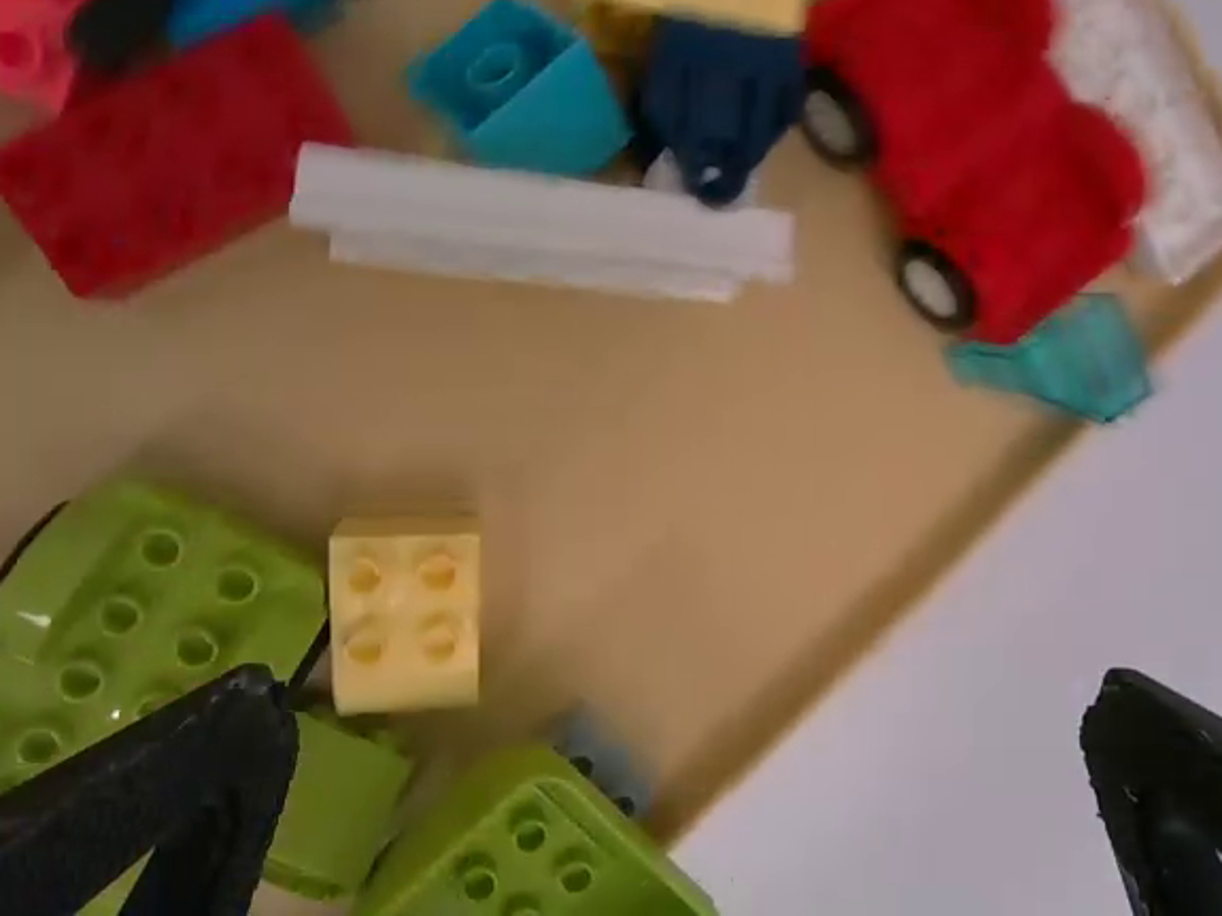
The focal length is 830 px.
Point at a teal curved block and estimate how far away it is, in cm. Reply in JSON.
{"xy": [519, 88], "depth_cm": 17.6}
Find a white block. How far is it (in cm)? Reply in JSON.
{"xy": [1118, 56], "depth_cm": 21.6}
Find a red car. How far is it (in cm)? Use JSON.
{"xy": [1014, 183], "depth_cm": 20.2}
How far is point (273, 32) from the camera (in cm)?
16.6
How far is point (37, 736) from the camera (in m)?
0.167
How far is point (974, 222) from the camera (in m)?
0.201
